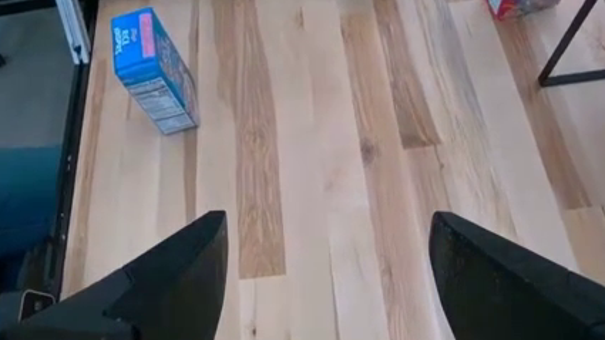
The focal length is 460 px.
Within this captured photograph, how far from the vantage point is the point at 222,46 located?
57.2 centimetres

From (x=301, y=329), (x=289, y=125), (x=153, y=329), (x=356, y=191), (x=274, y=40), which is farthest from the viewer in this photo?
(x=274, y=40)

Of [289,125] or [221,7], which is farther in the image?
[221,7]

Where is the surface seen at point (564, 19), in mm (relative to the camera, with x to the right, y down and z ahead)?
(302, -174, 529)

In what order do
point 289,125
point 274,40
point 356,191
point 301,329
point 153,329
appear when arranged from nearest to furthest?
point 153,329
point 301,329
point 356,191
point 289,125
point 274,40

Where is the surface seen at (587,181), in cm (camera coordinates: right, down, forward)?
(27.6, 1.1, 45.2)

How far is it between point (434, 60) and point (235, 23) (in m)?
0.252

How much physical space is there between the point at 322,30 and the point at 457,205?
0.265 m

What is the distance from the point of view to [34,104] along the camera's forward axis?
64.14 inches

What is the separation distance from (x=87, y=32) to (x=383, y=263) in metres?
0.488

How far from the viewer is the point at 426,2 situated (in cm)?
56.2

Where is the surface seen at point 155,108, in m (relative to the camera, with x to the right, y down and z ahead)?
(-0.154, -0.064, 0.476)

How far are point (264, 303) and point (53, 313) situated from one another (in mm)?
395

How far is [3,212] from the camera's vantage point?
2.039ft

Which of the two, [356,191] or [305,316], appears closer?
[305,316]

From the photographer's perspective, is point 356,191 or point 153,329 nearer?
point 153,329

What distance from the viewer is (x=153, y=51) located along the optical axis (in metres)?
0.421

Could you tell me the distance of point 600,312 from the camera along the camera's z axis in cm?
6.3

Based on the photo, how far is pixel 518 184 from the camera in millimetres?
459

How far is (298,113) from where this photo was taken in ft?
1.709

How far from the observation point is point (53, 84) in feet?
5.415

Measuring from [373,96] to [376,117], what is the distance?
2.8 cm

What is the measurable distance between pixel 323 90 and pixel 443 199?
0.591 feet
